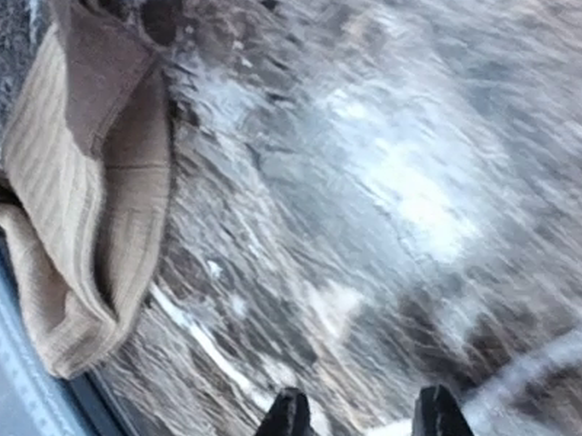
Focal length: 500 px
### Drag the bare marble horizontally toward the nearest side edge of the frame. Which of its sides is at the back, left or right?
Left

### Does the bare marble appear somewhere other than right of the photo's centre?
No

